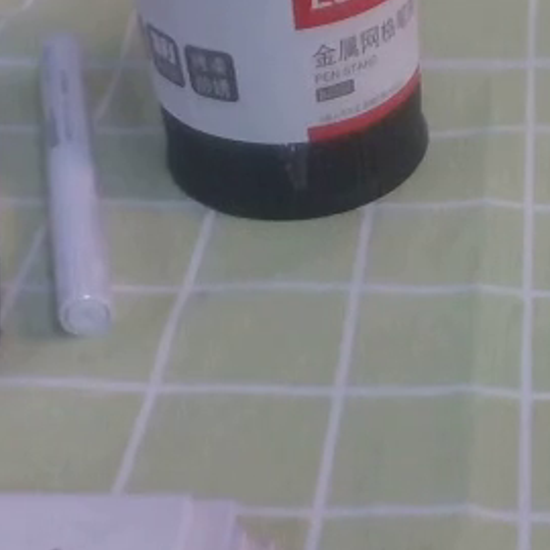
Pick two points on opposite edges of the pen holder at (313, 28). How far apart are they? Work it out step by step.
Real size: about 7.6 cm
Endpoints: (142, 33), (415, 26)
Size in the image = sqrt((415 - 142)^2 + (33 - 26)^2) = 273 px
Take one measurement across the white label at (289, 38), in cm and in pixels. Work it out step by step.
Real size: about 7.5 cm
Endpoints: (149, 50), (415, 29)
Size in the image = sqrt((415 - 149)^2 + (50 - 29)^2) = 267 px
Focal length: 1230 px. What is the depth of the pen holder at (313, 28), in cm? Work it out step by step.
Distance from the camera = focal length * real size / size in the image = 1230 * 7.6 / 273 = 34.2 cm
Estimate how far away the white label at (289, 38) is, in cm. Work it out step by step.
Distance from the camera = focal length * real size / size in the image = 1230 * 7.5 / 267 = 34.6 cm
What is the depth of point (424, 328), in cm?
32.7
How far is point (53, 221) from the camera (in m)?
0.353
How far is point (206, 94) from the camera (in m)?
0.342
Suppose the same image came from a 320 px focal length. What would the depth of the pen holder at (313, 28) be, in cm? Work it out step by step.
Distance from the camera = focal length * real size / size in the image = 320 * 7.6 / 273 = 8.9 cm
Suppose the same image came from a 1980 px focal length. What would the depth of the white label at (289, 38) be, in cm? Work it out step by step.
Distance from the camera = focal length * real size / size in the image = 1980 * 7.5 / 267 = 55.6 cm
